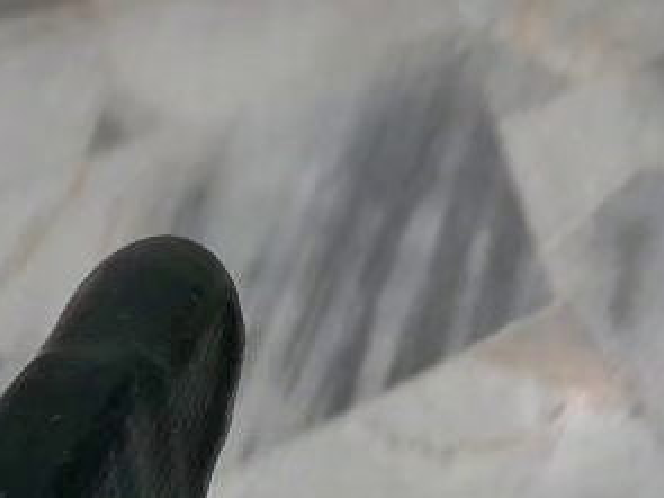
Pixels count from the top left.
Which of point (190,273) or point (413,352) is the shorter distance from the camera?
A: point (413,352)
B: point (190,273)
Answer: B
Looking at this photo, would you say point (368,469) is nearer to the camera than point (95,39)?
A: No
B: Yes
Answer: B
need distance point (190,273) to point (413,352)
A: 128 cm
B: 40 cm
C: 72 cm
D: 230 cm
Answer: C
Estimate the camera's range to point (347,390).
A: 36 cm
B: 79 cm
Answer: B
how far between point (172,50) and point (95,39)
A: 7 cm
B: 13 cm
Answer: A
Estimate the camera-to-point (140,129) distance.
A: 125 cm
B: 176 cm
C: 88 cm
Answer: C
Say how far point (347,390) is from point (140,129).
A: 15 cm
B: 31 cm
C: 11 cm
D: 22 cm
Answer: B
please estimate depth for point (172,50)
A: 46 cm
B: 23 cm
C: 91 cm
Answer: C
